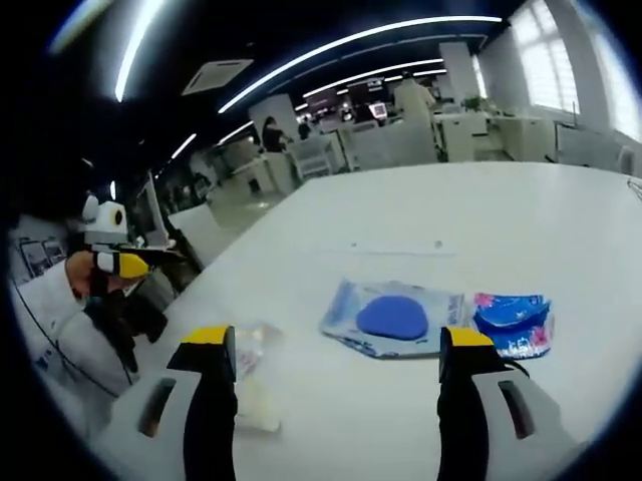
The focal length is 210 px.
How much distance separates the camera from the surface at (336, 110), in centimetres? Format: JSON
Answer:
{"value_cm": 310.1}
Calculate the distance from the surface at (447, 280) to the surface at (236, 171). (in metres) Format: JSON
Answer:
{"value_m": 5.512}
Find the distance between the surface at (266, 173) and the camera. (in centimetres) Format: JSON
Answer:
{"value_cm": 403.1}
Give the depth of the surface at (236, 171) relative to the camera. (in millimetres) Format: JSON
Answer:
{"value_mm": 4856}
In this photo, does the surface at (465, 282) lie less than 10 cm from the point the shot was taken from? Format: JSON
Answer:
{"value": false}
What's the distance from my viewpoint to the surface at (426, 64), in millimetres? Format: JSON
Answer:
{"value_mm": 3418}
